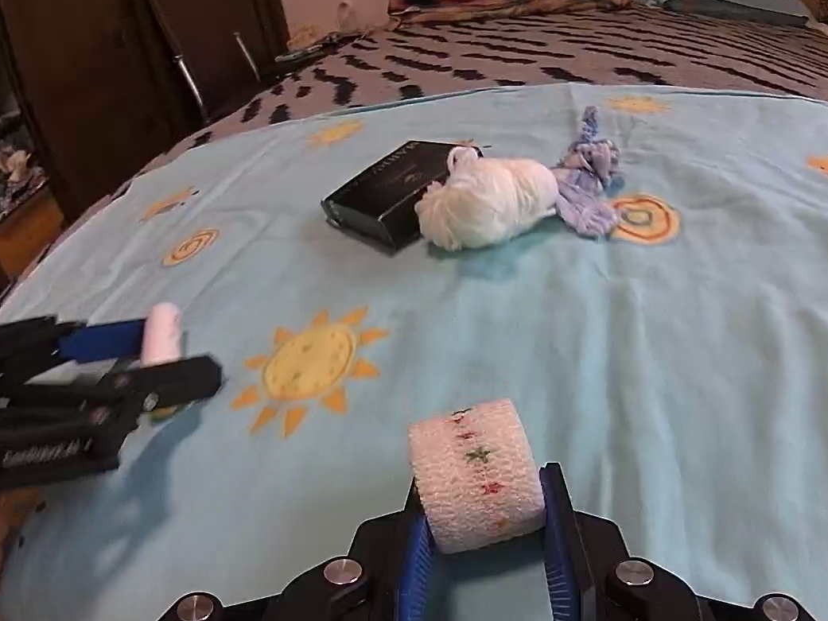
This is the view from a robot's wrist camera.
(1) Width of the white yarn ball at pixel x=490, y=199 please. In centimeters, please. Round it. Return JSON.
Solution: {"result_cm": 6}
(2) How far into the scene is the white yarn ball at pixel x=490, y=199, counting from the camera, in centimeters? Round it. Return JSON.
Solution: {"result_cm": 19}
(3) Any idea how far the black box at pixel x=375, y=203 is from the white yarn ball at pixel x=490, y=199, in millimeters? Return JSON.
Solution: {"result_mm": 81}
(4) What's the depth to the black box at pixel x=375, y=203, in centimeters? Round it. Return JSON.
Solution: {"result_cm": 24}
